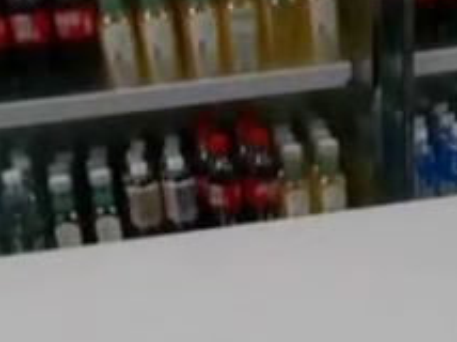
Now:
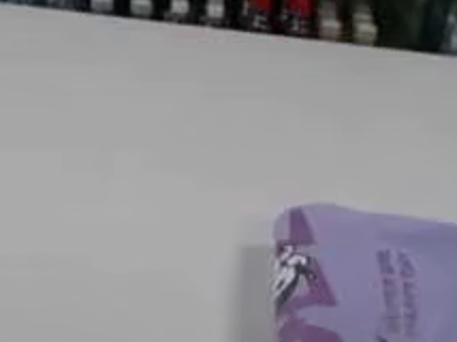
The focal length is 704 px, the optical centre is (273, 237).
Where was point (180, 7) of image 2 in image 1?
[139, 169]
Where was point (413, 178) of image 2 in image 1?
out of view
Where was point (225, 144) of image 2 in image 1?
out of view
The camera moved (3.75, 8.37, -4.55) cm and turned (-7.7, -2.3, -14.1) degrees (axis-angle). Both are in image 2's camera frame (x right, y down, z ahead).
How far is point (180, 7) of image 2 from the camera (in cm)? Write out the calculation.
Same point in image 1: (139, 169)
Lens distortion: small
Corrected for the turn = (139, 169) rotated by (7.7, 2.3, 14.1) degrees = (198, 45)
Shift in y = 45 - 7 = 38 px
Pixels from centre = 45 - 237 = -192 px
Depth = (focal length * move down - pixels from centre * move ahead) / shift = (704 * 8.37 - (-192) * (-4.55)) / 38 = (5892.48 - 873.6) / 38 = 5018.88 / 38 = 132.1 cm
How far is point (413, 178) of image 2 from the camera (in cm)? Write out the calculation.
Same point in image 1: out of view, so can't triangulate
Depth by eye ~ 39.9 cm
